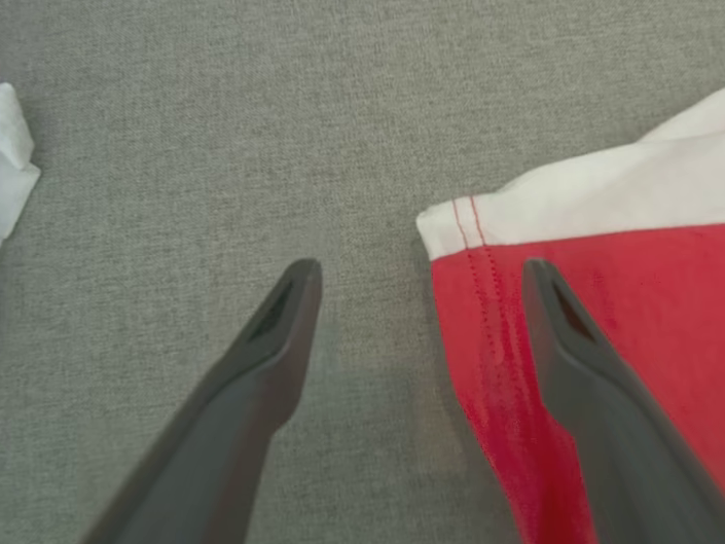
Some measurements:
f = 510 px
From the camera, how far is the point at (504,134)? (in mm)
The distance between the lens and the point at (504,134) is 172 millimeters.

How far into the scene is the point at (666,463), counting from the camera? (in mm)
Relative to the camera, the point at (666,463) sits at a depth of 63 millimeters.

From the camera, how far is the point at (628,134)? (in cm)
In camera coordinates, the point at (628,134) has a depth of 16.8 centimeters.

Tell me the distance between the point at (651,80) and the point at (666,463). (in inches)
In the real scene, the point at (651,80) and the point at (666,463) are separated by 6.3 inches, point to point.

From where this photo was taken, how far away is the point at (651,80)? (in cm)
Measured from the camera, the point at (651,80) is 17.2 centimeters away.

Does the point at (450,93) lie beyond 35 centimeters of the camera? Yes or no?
no

